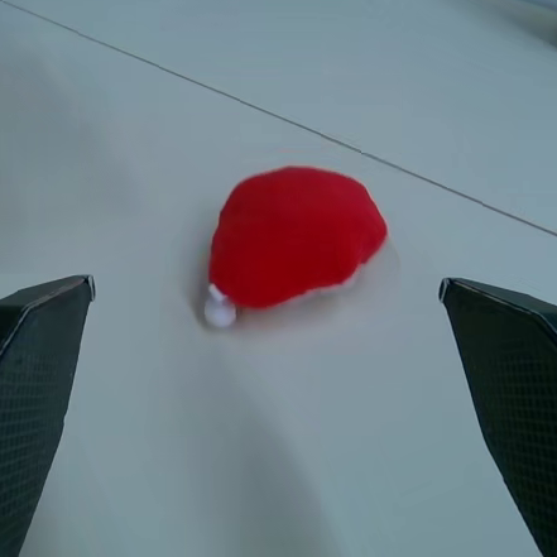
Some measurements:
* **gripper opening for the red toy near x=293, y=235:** 0.049 m
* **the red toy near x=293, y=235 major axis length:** 0.069 m
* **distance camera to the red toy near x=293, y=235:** 0.174 m
